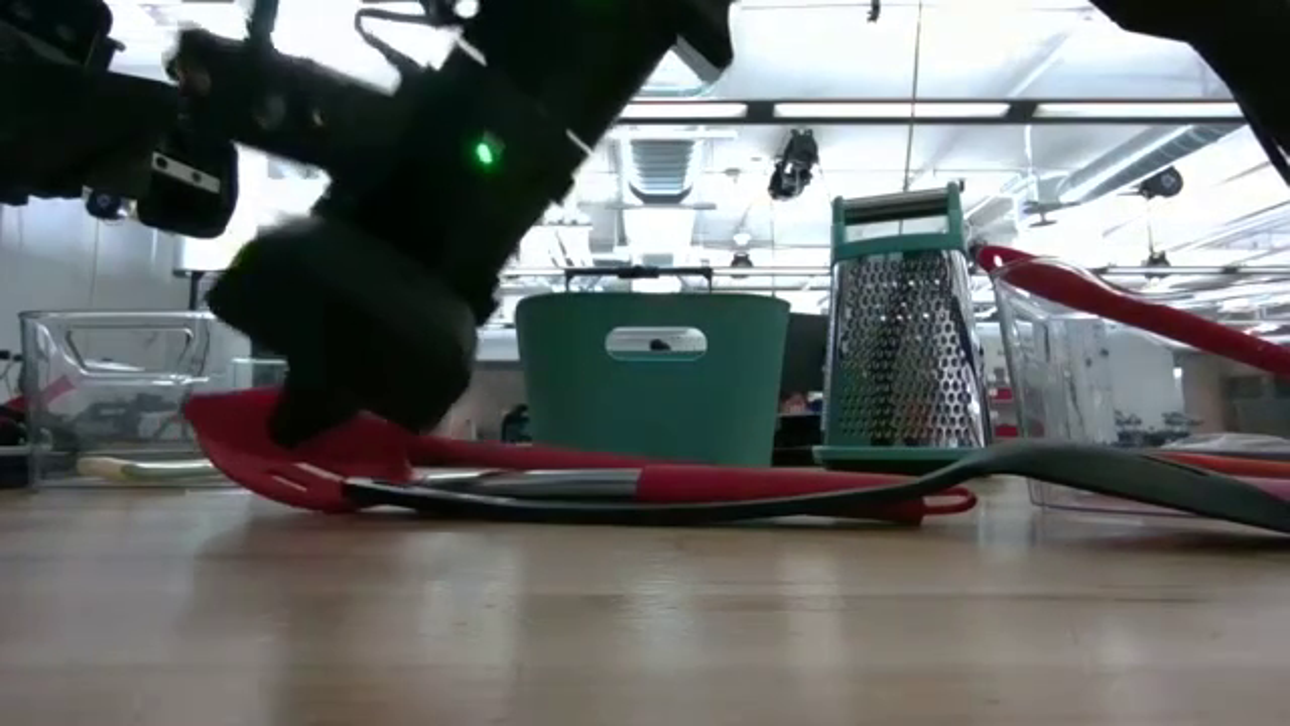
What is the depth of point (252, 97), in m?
0.175
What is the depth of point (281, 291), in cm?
14.4
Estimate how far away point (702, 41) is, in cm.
20.7
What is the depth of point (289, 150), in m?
0.197
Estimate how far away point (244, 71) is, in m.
0.173
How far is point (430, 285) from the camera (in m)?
0.170
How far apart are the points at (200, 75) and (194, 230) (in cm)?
25.8
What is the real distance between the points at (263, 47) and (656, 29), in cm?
11.1
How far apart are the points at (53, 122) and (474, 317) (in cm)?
25.2
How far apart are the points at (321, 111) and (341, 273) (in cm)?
7.6
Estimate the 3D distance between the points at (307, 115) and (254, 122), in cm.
1.4
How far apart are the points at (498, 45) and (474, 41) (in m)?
0.009
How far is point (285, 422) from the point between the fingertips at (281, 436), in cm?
1.4
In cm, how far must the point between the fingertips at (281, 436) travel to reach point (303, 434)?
1.5
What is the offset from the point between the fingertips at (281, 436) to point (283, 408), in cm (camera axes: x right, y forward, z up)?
0.8, -1.4, 1.2
